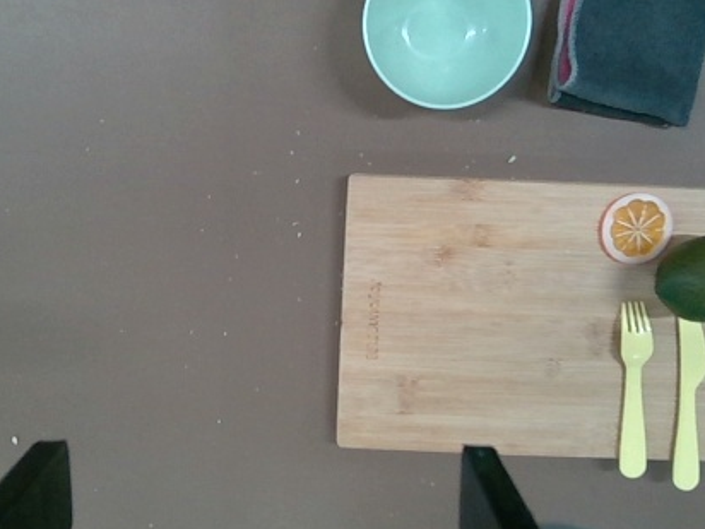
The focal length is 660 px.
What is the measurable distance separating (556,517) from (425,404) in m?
0.168

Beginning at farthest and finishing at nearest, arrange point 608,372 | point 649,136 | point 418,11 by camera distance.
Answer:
point 608,372, point 649,136, point 418,11

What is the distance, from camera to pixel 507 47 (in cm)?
47.4

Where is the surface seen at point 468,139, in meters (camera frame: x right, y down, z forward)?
(0.092, -0.101, 0.532)

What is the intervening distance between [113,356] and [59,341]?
5.0cm

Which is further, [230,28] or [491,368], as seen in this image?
[491,368]

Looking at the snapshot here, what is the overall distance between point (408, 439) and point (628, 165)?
0.957 feet

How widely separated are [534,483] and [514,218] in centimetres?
24.4

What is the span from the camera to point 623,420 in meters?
0.581

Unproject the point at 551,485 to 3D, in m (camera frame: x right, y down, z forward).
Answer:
(0.176, 0.195, 0.610)

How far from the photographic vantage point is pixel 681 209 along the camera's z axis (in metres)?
0.538

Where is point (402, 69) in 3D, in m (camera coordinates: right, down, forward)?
(0.038, -0.147, 0.494)

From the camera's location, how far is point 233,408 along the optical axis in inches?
23.07

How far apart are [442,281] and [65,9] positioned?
14.66 inches

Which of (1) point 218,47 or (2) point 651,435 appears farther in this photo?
(2) point 651,435

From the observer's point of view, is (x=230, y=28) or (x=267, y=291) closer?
(x=230, y=28)

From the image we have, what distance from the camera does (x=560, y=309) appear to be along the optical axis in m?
0.556

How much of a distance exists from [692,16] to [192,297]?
45.1 cm

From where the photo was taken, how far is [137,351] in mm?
571

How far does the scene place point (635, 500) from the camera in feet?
2.019

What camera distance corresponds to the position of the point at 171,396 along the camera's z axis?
1.910 ft

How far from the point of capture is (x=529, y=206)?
53.4 centimetres

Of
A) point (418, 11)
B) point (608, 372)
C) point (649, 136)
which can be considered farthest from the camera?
point (608, 372)
